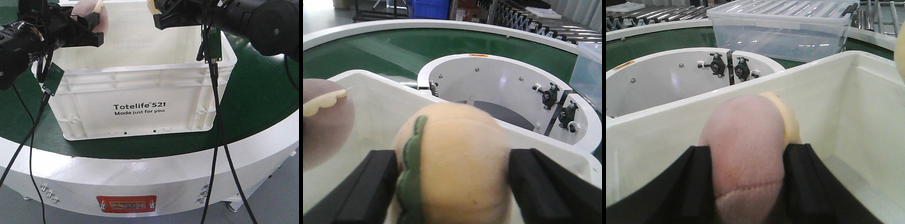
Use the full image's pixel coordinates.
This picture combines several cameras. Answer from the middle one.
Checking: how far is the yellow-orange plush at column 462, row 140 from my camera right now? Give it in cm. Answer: Around 10.4 centimeters
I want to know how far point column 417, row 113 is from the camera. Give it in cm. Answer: Around 12.3 centimeters
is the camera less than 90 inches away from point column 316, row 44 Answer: Yes
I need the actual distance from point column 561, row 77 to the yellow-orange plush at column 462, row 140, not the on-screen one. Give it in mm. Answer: Around 1099 millimeters
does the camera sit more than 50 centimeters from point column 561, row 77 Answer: Yes
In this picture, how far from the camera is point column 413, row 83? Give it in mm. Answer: Around 846 millimeters
